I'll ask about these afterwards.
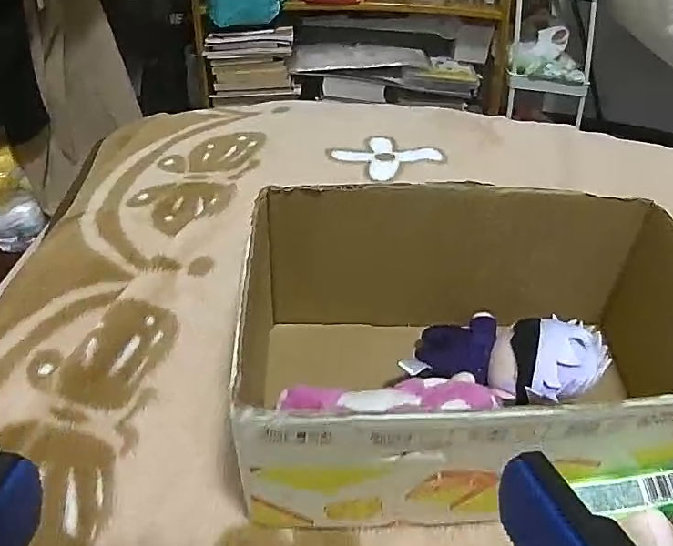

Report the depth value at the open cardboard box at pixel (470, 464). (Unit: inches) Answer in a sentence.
I'd estimate 8.7 inches.

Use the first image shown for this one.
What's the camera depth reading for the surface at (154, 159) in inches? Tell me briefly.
Close to 23.0 inches.

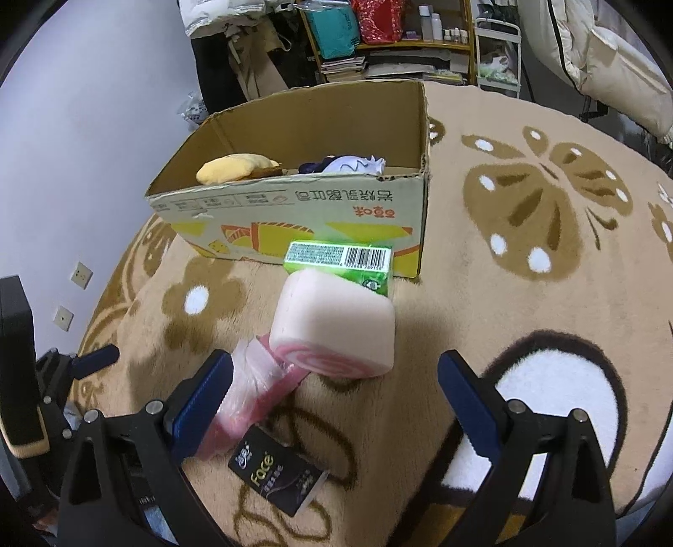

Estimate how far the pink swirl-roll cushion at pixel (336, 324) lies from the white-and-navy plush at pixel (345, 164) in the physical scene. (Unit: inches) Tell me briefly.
~5.6 inches

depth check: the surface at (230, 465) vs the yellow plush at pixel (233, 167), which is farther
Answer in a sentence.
That would be the yellow plush at pixel (233, 167).

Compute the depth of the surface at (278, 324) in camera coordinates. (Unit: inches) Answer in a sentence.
That's 5.6 inches.

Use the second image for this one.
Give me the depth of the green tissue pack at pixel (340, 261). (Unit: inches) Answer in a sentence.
It's roughly 6.8 inches from the lens.

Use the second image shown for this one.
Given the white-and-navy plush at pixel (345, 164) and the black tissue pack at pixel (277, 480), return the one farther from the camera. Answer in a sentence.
The white-and-navy plush sits farther back.

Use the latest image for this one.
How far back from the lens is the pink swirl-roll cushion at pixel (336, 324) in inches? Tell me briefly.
5.8 inches, roughly.

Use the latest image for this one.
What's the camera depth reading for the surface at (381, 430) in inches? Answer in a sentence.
It's about 6.2 inches away.

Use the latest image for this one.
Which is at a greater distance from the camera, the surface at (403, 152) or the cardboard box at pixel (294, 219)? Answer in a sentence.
The surface at (403, 152) is farther.

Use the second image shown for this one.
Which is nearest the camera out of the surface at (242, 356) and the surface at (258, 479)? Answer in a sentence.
The closer one is the surface at (258, 479).

